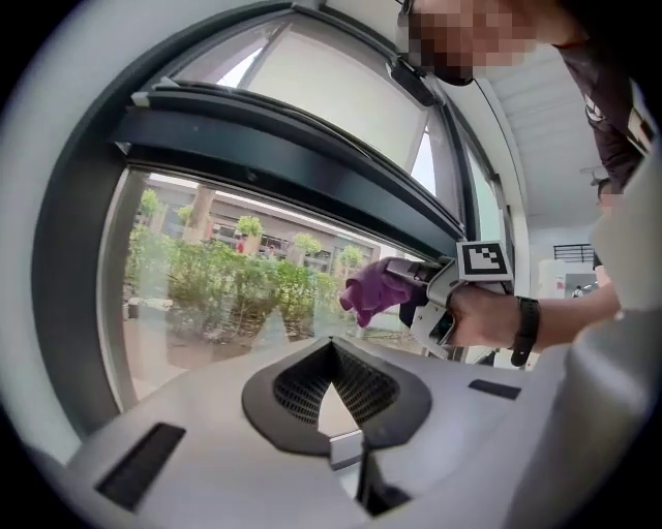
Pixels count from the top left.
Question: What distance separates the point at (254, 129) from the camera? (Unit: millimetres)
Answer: The distance from the camera to the point at (254, 129) is 162 millimetres.

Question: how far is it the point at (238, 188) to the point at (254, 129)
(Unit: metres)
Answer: The distance from the point at (238, 188) to the point at (254, 129) is 0.096 metres.

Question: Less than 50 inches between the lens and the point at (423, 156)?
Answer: Yes

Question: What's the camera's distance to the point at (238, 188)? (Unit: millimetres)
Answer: The point at (238, 188) has a depth from the camera of 220 millimetres.

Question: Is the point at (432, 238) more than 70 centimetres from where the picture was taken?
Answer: No

